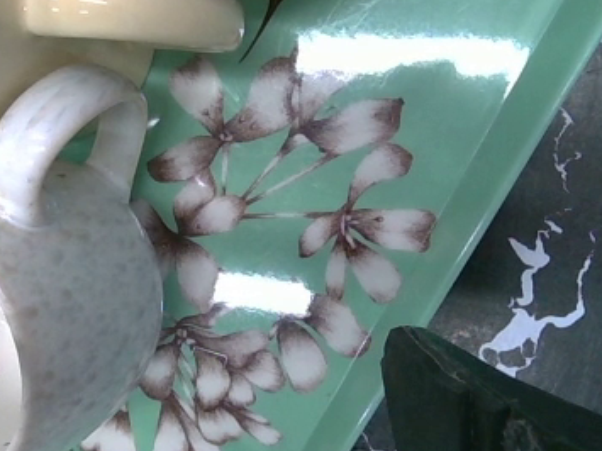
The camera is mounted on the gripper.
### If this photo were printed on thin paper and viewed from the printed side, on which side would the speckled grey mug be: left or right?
left

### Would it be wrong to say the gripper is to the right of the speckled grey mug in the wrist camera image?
no

